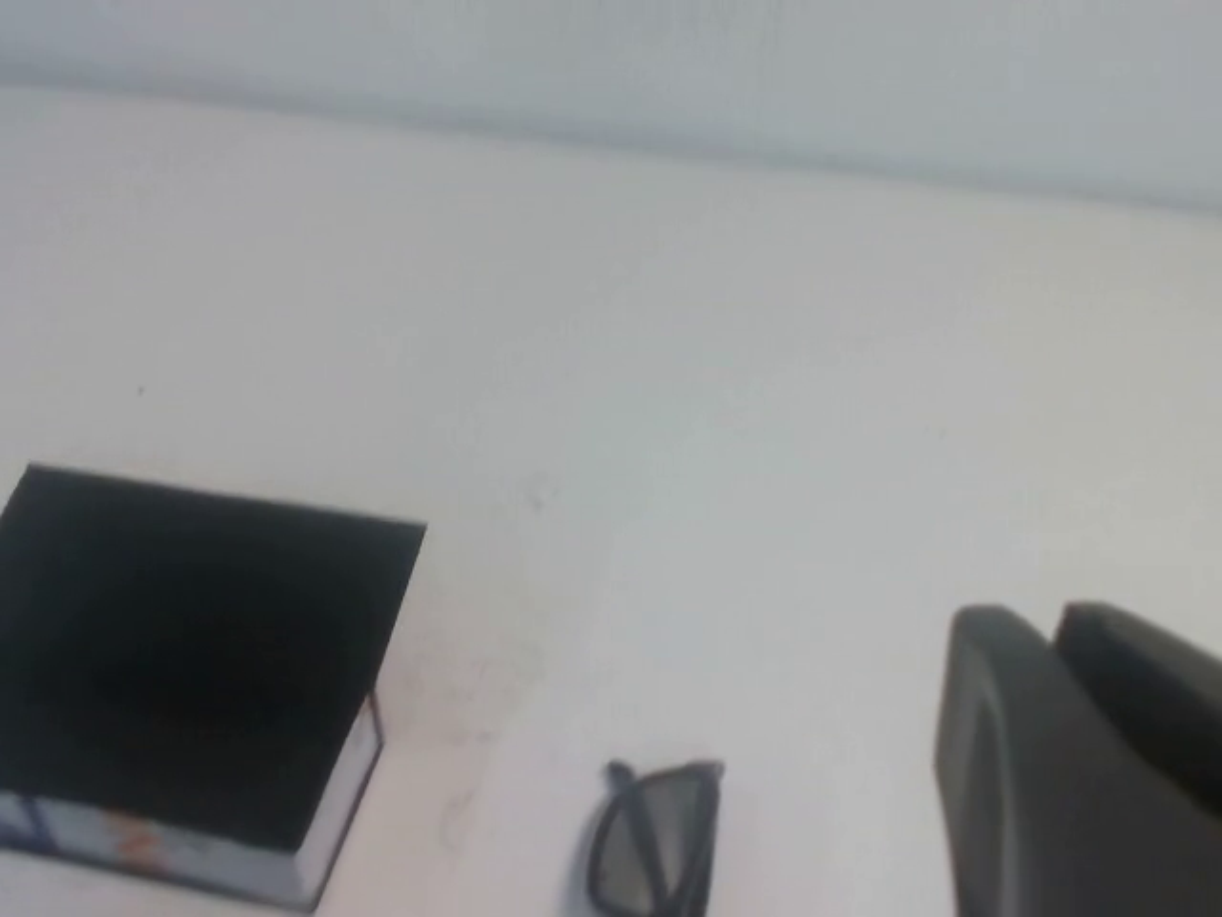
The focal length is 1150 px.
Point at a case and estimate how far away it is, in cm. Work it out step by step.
Position in the image: (191, 648)
Edges: (158, 876), (217, 493)
Size in the image = √((217 − 158)² + (876 − 493)²) = 388 px
Actual size ≈ 14.9 cm
Distance from the camera = focal length × actual size / size in the image = 1150 × 14.9 / 388 = 44.2 cm
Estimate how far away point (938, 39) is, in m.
0.68
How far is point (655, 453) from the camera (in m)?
0.57
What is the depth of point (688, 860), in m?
0.41
